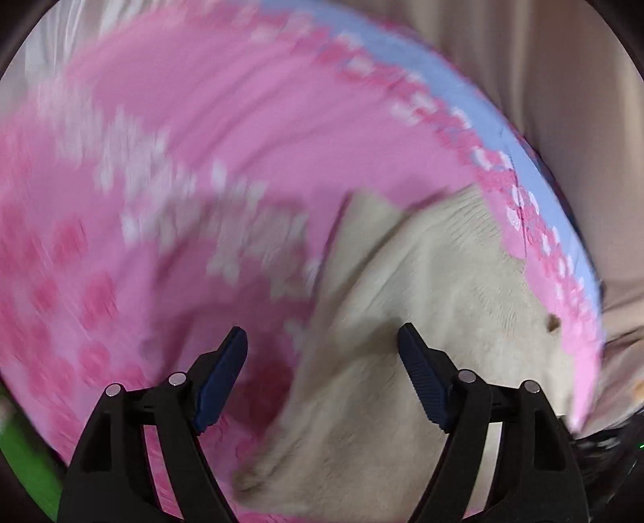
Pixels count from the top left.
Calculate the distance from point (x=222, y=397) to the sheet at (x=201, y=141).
I get 17.0 centimetres.
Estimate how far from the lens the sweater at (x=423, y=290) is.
I'd estimate 16.0 centimetres.
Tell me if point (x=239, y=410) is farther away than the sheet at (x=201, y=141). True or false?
False
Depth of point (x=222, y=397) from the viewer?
Maybe 7.9 centimetres.
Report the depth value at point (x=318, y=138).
18.1 centimetres.
